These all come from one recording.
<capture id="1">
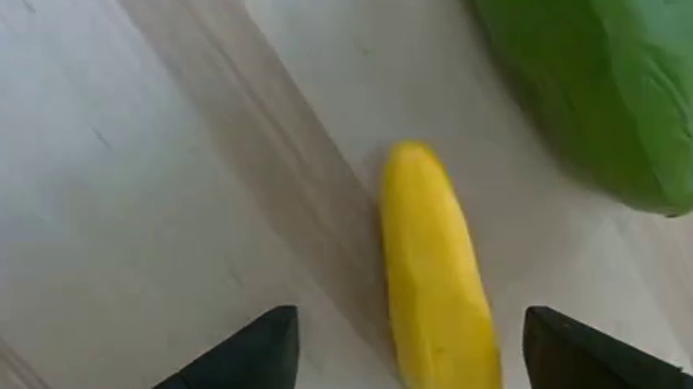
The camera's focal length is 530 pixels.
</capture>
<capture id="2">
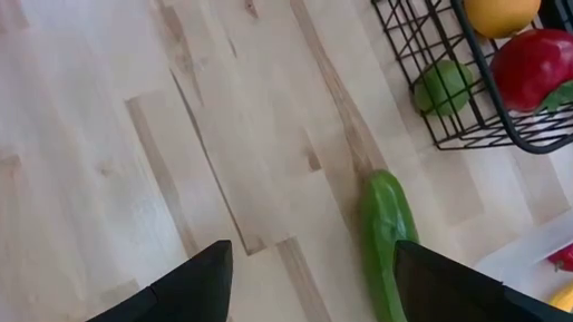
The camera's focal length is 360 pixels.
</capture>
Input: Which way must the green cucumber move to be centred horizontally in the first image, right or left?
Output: left
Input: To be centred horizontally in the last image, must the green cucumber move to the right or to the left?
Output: left
